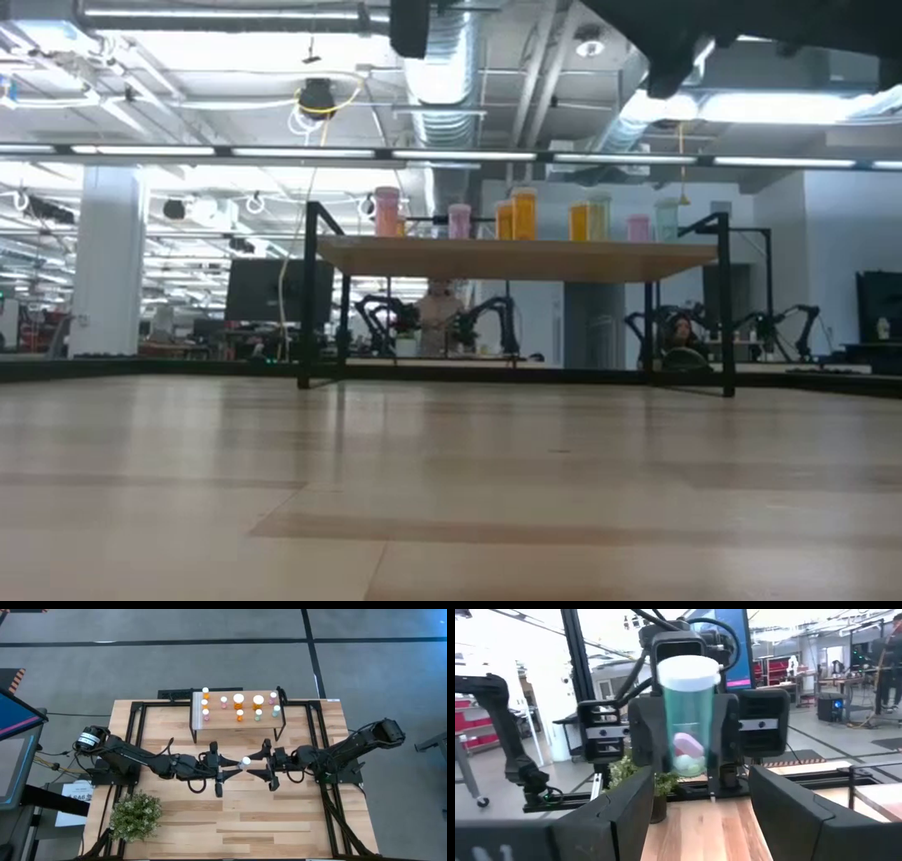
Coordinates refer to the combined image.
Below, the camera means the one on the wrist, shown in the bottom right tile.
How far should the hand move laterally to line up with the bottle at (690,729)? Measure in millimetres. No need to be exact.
Close to 6 mm left.
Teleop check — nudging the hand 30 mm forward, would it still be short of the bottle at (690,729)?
No.
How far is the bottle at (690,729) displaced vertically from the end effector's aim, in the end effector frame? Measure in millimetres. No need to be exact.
Go 17 mm up.
